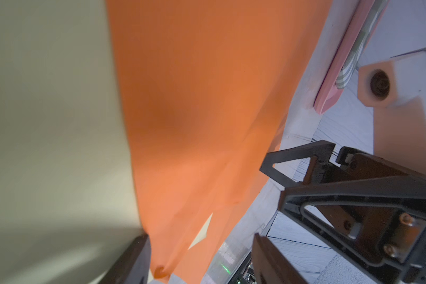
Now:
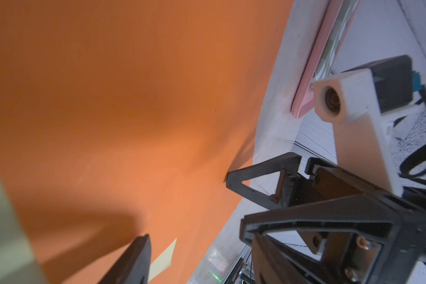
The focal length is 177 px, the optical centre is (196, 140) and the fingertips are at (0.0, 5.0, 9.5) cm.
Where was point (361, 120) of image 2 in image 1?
[411, 104]
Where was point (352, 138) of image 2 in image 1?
[396, 124]
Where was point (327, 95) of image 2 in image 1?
[373, 80]
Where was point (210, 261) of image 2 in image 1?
[222, 255]
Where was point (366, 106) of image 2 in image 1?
[418, 90]
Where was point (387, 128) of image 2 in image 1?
out of view
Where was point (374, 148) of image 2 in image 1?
[422, 135]
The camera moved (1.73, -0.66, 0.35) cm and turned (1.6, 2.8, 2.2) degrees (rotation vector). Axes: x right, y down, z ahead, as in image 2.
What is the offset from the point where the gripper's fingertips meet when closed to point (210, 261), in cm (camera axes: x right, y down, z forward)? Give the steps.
Same point in image 1: (222, 255)
Lens distortion: small
Without the rotation = (222, 255) rotated by (-1.6, -2.8, -2.2) degrees = (218, 260)
Disparity in x = 218 - 210 = 8 px, too small to triangulate
Estimated depth ≈ 26.9 cm
Right of the camera ≈ 2.1 cm
Down from the camera ≈ 17.2 cm
Offset = (right, down, depth) - fingertips = (2.1, 17.2, 26.9) - (0.0, 5.0, 9.5) = (2.1, 12.2, 17.4) cm
If I closed now, would that point be between the fingertips? no
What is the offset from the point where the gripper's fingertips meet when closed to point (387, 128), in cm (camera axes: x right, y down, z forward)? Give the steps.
Same point in image 1: out of view, so can't triangulate
Estimated depth ≈ 10.7 cm
Right of the camera = (x - centre x) * depth / focal length = (387 - 196) * 10.7 / 177 = 11.5 cm
Down from the camera = (y - centre y) * depth / focal length = (128 - 140) * 10.7 / 177 = -0.7 cm
Offset = (right, down, depth) - fingertips = (11.5, -0.7, 10.7) - (0.0, 5.0, 9.5) = (11.5, -5.7, 1.2) cm
If I closed now, would that point be between the fingertips? no
